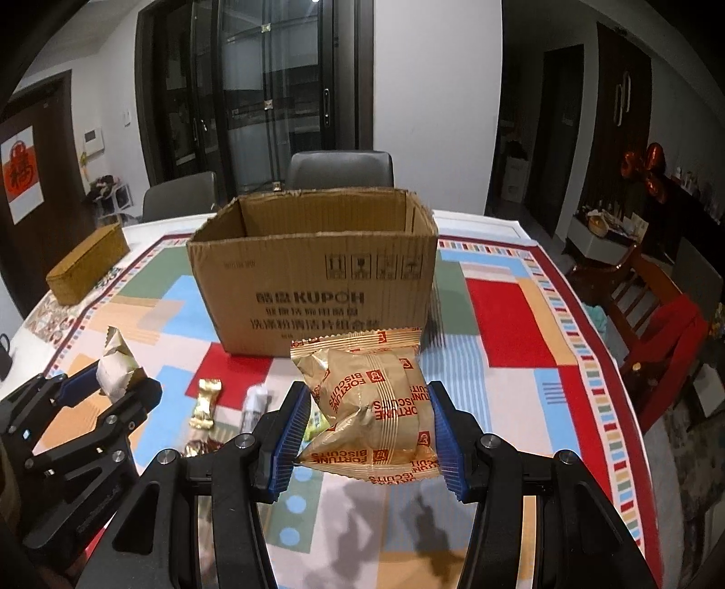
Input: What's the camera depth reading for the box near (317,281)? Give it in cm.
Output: Approx. 24.1 cm.
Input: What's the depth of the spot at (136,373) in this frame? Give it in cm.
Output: Approx. 11.5 cm.
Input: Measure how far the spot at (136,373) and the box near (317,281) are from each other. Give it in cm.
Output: Approx. 16.5 cm.
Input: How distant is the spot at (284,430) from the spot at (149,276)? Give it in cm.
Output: Approx. 59.8 cm.
